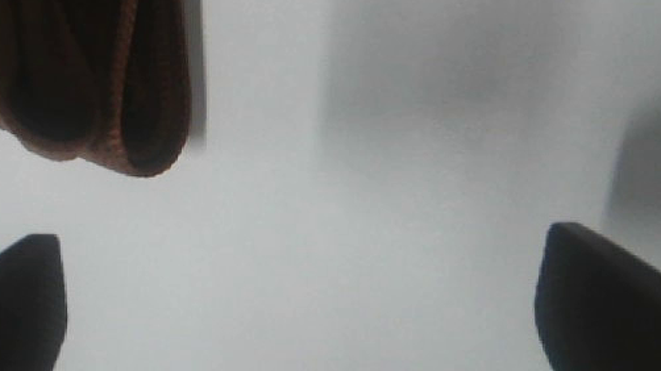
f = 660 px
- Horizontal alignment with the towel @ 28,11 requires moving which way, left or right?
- Horizontally, the towel @ 28,11 is offset from the gripper to the left.
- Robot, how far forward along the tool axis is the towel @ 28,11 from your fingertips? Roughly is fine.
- The axial distance from the jaws to the towel @ 28,11 is 7 cm.
